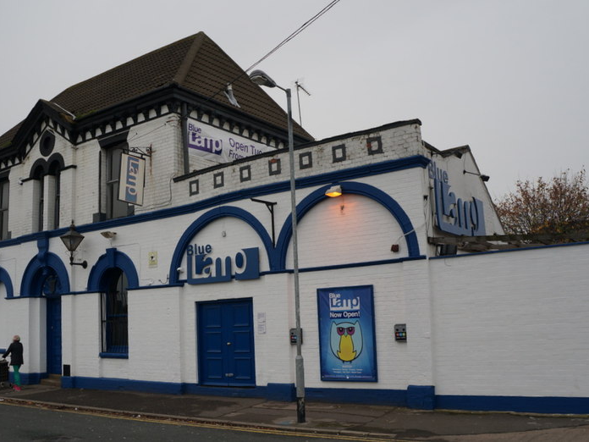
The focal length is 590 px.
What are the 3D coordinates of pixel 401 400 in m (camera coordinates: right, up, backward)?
(2.26, -3.80, -12.47)

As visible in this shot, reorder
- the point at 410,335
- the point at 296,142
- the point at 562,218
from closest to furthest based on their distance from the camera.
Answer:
the point at 410,335 < the point at 296,142 < the point at 562,218

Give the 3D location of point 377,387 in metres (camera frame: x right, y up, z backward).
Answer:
(1.81, -3.61, -12.82)

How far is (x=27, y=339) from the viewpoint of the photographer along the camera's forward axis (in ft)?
67.1

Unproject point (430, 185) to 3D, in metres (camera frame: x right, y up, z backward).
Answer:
(3.07, 0.81, -13.38)

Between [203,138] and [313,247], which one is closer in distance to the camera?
[313,247]

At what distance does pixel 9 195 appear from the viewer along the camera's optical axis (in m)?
22.6

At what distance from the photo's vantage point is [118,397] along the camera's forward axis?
16133 mm

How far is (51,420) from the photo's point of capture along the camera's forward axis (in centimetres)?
1295

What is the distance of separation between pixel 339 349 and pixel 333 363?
37 cm

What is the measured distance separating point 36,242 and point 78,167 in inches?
130

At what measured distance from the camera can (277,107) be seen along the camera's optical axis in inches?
969

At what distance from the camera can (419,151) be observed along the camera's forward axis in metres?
12.8

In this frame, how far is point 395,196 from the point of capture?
1303cm

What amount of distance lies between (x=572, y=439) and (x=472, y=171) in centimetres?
988

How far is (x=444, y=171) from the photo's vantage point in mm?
14937

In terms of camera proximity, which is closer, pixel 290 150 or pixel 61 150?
pixel 290 150

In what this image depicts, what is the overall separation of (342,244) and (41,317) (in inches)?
496

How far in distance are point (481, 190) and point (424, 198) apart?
654cm

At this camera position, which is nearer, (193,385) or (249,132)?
(193,385)

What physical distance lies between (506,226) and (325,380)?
90.1ft

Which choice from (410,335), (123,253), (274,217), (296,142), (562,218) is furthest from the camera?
(562,218)

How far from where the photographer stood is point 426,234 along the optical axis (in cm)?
1265
